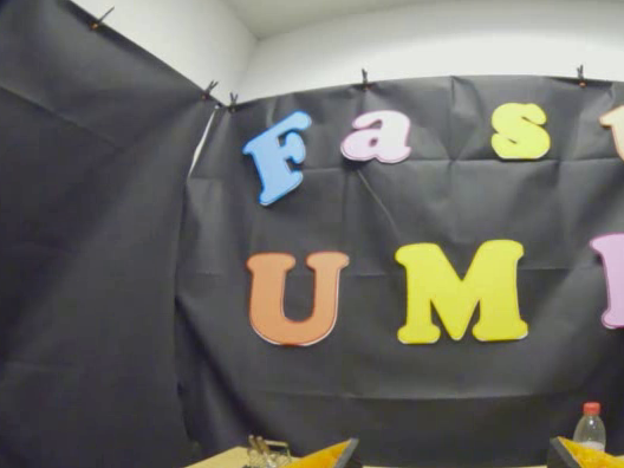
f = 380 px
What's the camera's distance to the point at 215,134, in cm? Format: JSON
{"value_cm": 141.9}
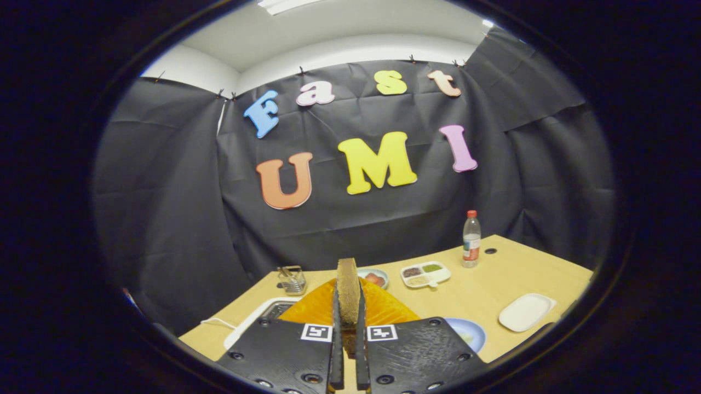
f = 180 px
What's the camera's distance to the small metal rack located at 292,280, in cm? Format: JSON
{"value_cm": 52.4}
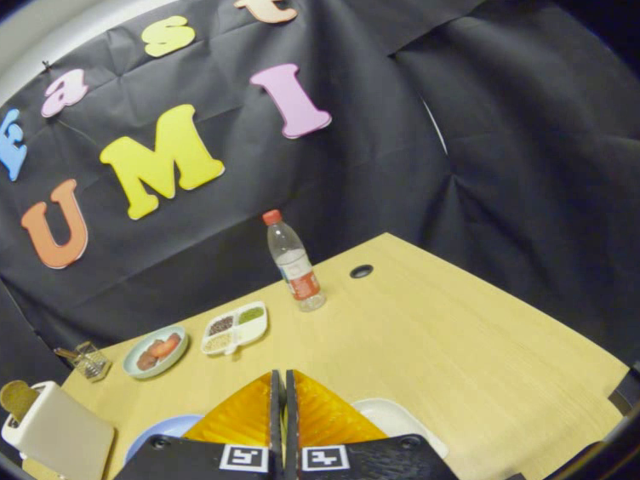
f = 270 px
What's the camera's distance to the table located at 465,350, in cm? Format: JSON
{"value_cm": 29.9}
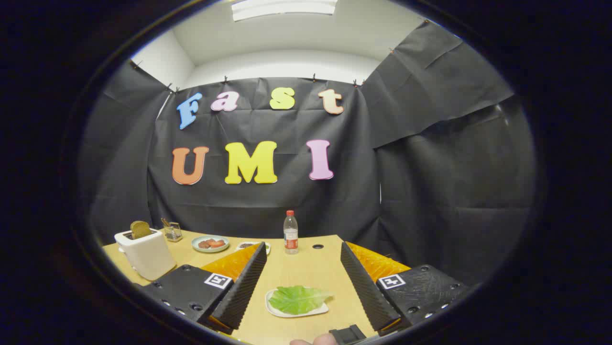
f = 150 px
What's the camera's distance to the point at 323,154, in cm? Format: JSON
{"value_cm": 105.2}
